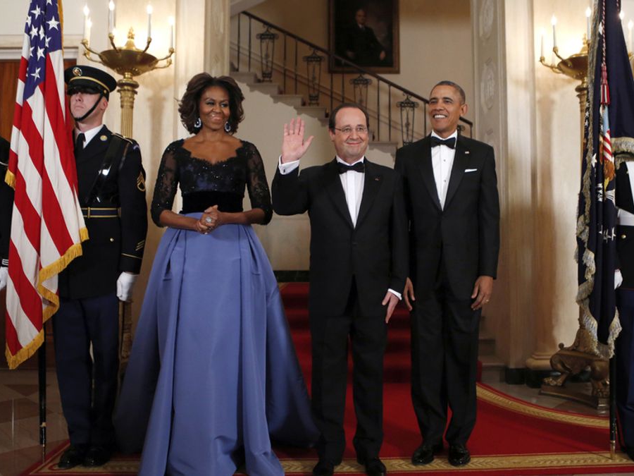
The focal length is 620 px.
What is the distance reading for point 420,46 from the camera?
938 centimetres

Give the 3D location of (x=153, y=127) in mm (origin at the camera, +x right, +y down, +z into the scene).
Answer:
(-1208, -822, 4705)

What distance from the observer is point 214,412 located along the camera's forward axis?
282 cm

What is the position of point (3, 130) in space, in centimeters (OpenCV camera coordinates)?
(-280, -96, 575)

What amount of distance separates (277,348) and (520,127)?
281cm

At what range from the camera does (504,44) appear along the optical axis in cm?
487

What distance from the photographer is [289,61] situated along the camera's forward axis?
9.32 meters

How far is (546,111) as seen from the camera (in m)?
4.80

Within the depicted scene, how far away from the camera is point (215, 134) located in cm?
303

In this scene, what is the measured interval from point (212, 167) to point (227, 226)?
283 millimetres

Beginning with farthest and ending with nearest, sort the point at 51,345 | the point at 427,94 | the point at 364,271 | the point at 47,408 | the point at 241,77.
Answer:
the point at 427,94 > the point at 241,77 > the point at 51,345 > the point at 47,408 > the point at 364,271

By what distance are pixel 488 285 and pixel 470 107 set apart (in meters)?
6.80

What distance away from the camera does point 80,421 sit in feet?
10.6

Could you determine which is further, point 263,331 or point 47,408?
point 47,408

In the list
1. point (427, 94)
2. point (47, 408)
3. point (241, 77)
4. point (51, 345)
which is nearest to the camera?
point (47, 408)

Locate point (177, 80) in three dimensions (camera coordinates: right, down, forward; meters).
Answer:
(-1.03, -1.18, 4.71)

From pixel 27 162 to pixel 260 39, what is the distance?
6139mm

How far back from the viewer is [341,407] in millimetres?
2953

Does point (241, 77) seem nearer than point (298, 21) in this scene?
Yes

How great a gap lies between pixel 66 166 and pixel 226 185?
0.87m

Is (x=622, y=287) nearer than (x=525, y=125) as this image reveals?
Yes

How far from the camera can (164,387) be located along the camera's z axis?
9.28ft

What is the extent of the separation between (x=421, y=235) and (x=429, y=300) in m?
0.32
